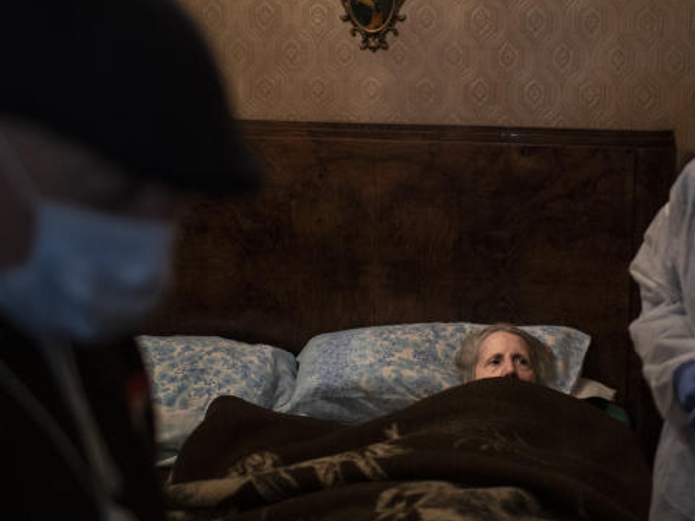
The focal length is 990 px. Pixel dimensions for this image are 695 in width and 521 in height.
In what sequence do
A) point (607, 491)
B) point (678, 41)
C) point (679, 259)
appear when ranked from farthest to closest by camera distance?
point (678, 41) → point (607, 491) → point (679, 259)

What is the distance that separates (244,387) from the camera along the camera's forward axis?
9.37 feet

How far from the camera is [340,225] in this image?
3.09 meters

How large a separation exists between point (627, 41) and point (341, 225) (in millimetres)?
1037

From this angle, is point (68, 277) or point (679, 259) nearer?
point (68, 277)

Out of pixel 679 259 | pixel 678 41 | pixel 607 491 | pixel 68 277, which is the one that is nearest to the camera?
pixel 68 277

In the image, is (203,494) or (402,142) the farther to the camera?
(402,142)

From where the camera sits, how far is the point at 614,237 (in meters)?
2.88

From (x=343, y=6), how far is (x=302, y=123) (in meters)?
0.38

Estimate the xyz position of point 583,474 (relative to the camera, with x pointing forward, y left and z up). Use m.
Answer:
(2.14, -0.51, -0.47)

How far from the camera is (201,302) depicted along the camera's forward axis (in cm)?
323

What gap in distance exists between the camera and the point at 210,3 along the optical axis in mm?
3155

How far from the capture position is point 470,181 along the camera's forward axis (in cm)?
297

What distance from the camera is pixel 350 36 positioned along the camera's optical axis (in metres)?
3.07

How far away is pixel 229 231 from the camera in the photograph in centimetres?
315

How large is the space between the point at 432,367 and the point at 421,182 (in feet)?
1.89

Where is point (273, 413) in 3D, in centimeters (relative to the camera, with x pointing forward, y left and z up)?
(255, 18, -38)

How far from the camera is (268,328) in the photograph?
321 cm

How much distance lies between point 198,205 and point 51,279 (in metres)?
2.42

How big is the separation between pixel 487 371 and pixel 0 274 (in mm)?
2014

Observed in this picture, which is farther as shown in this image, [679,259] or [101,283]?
[679,259]

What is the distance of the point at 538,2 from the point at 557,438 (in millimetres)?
1333

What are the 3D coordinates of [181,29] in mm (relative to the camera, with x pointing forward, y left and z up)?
(683, 111, 156)
